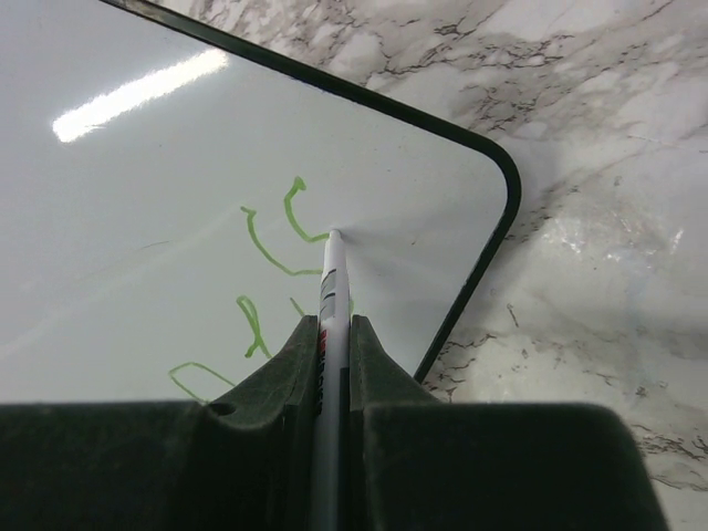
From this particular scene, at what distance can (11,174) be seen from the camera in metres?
0.17

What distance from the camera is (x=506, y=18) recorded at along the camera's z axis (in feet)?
0.63

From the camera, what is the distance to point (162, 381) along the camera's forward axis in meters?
0.22

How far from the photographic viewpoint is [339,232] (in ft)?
0.59

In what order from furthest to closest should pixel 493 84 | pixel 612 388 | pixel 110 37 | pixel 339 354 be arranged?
1. pixel 493 84
2. pixel 612 388
3. pixel 110 37
4. pixel 339 354

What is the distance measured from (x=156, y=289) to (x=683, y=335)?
8.26 inches

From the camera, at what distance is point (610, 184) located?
0.17 meters

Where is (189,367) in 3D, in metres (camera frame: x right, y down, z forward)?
(-0.083, 0.050, 0.216)

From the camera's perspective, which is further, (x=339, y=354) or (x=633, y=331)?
(x=633, y=331)

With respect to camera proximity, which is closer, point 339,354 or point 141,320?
point 339,354

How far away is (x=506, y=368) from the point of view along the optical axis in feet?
0.66

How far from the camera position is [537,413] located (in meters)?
0.04

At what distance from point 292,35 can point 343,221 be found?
0.20 meters

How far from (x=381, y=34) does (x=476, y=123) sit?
0.09 metres

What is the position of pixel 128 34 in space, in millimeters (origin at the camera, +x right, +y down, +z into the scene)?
(-78, -80, 147)

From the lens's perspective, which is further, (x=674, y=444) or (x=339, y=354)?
(x=674, y=444)

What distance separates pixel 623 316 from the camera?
165mm

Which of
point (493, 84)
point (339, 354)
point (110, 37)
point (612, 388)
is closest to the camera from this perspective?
point (339, 354)

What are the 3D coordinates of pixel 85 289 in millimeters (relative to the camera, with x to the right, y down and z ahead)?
(-122, 10, 194)

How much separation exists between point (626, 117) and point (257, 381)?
0.16 meters

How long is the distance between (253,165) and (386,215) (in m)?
0.06

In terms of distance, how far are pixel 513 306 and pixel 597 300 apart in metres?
0.04

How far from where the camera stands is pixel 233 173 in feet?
0.56
